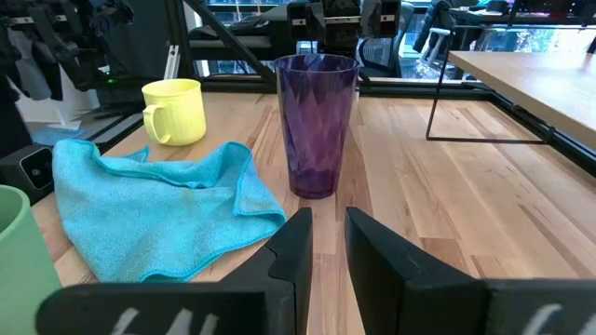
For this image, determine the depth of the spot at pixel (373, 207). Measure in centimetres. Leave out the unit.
36.1
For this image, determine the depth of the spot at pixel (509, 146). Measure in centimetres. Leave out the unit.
50.3
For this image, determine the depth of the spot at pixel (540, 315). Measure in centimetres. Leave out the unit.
3.5
